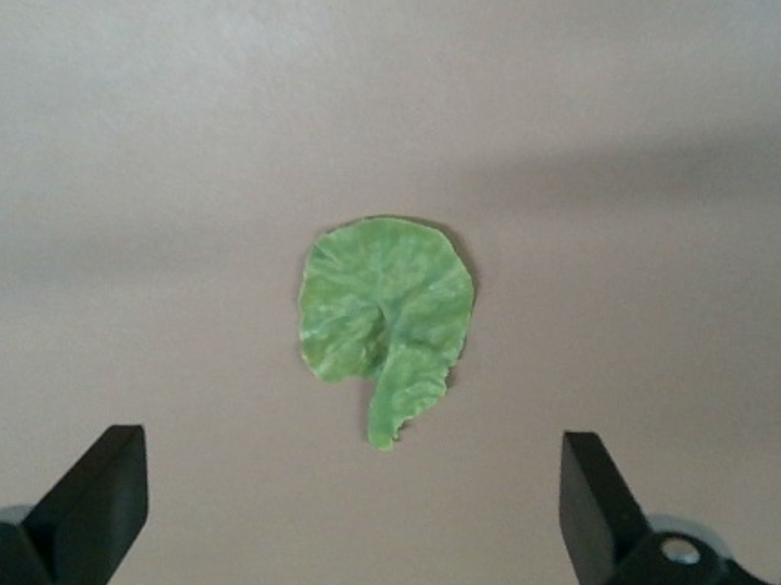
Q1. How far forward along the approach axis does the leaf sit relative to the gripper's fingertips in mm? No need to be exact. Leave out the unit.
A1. 250

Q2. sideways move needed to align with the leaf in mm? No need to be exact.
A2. right: 3

